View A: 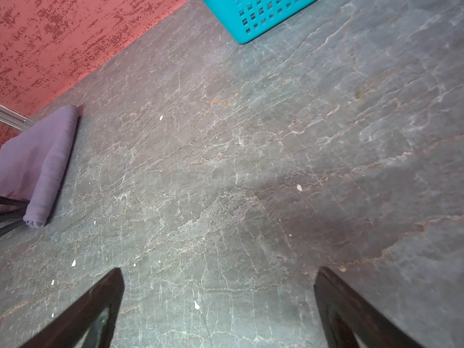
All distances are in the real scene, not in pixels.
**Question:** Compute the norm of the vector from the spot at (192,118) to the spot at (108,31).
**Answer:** 16.0 inches.

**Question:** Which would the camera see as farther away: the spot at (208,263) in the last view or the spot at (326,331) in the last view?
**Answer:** The spot at (208,263) in the last view.

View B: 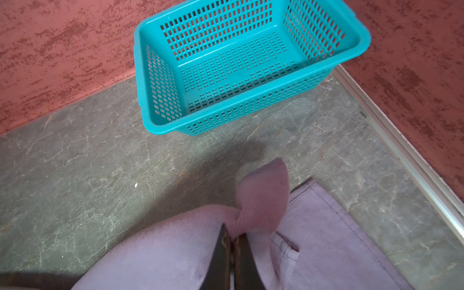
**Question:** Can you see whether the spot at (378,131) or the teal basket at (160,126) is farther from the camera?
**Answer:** The spot at (378,131).

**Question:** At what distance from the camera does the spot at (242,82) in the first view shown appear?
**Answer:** 10.1 inches.

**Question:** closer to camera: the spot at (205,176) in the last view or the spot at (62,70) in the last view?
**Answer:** The spot at (205,176) in the last view.

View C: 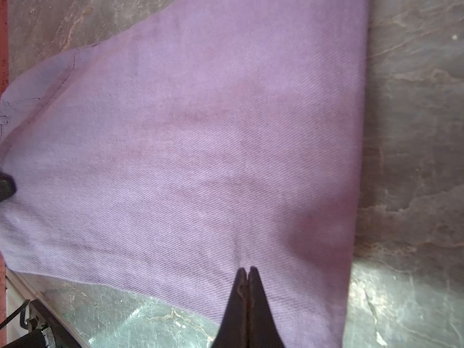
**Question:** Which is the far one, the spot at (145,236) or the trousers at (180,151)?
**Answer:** The spot at (145,236).

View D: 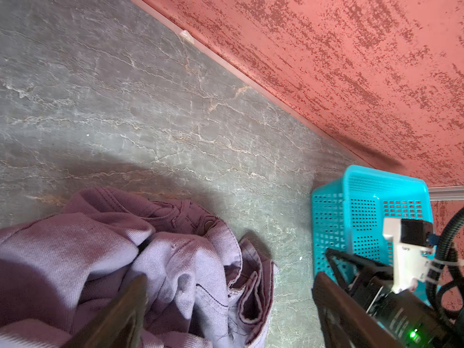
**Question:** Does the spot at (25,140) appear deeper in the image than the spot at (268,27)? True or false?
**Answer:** False.

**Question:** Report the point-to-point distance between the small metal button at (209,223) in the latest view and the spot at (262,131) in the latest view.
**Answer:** 8.5 inches.

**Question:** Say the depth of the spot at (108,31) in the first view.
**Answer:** 18.0 inches.

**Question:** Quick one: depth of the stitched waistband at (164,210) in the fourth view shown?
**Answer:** 10.7 inches.

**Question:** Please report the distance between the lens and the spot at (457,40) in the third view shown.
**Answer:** 3.5 inches.

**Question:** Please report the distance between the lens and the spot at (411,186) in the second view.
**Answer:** 9.7 inches.

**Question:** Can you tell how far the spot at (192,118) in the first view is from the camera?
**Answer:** 10.8 inches.

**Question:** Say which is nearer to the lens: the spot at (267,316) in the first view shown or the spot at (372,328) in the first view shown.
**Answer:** The spot at (372,328) in the first view shown.

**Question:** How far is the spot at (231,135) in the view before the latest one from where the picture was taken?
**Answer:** 4.6 inches.

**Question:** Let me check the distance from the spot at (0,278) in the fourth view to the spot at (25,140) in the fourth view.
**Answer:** 6.5 inches.

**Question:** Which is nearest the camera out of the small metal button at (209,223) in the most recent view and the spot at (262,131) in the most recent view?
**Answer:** The small metal button at (209,223) in the most recent view.

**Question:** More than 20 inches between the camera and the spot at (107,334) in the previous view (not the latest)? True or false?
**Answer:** False.

